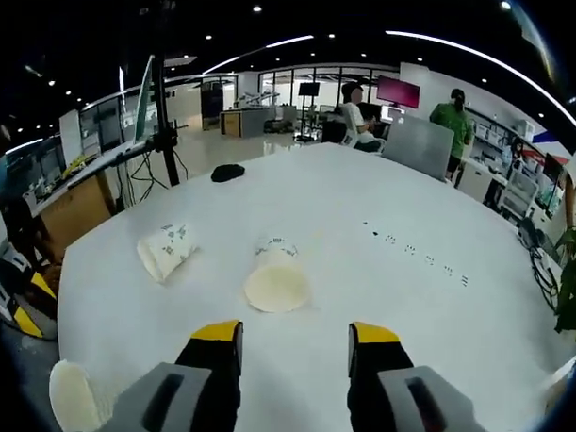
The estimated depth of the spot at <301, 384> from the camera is 0.142m.
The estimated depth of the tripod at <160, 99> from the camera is 0.457m.
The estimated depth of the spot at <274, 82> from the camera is 5.233m.
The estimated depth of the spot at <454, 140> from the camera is 1.364m.
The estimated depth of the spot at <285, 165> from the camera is 0.637m.
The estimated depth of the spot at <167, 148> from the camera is 0.543m.
